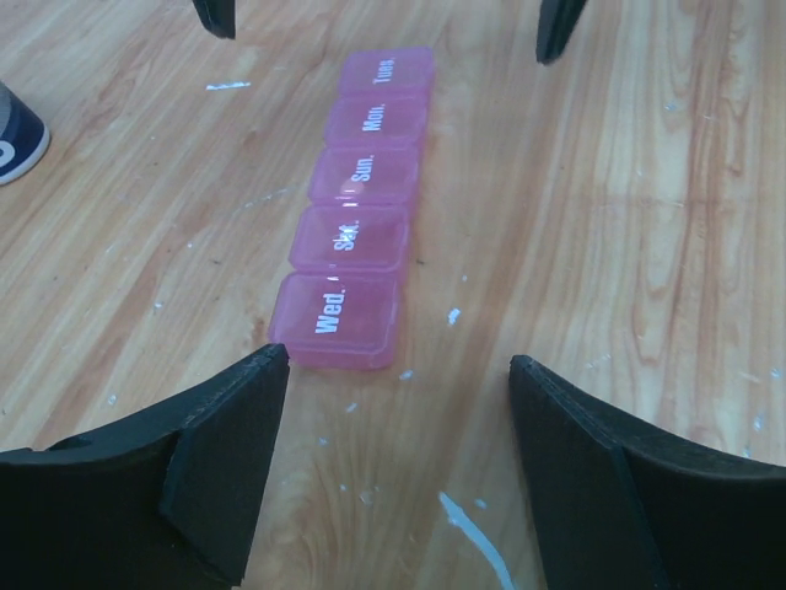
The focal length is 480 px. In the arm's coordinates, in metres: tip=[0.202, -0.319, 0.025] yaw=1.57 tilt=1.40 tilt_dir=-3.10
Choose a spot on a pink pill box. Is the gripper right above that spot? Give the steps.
Pink pill box: pixel (334, 320)
Where the gripper would land: (398, 359)
Error right in the image ≈ -0.019 m
Error up in the image ≈ 0.011 m
Image right, in the arm's axes = (cos(yaw), sin(yaw)) = (cos(1.57), sin(1.57)) = (0.001, 1.000)
Image up, in the arm's axes = (-sin(yaw), cos(yaw)) = (-1.000, 0.001)
Move = error right × image right + error up × image up = -0.019 × (0.001, 1.000) + 0.011 × (-1.000, 0.001) = (-0.011, -0.019) m
New position = tip + move = (0.202, -0.319) + (-0.011, -0.019) = (0.191, -0.338) m
Length of the move = √((-0.011)² + (-0.019)²) = 0.022 m
Lined up (within 0.02 m)? 0.022 ≥ 0.02, so no
